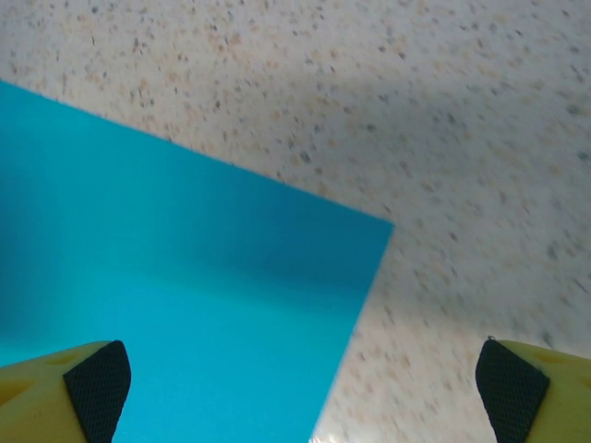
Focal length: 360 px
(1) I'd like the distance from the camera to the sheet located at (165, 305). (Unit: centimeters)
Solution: roughly 15.3 cm
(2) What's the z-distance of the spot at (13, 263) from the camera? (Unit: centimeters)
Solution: roughly 16.5 cm
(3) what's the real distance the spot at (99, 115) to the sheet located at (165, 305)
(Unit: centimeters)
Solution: roughly 9.1 cm
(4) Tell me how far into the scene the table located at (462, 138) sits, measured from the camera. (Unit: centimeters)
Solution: roughly 13.8 cm
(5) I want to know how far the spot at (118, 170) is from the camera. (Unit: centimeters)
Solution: roughly 15.9 cm
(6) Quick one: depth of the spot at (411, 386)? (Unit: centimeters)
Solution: roughly 13.6 cm
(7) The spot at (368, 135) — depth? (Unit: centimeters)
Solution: roughly 14.3 cm
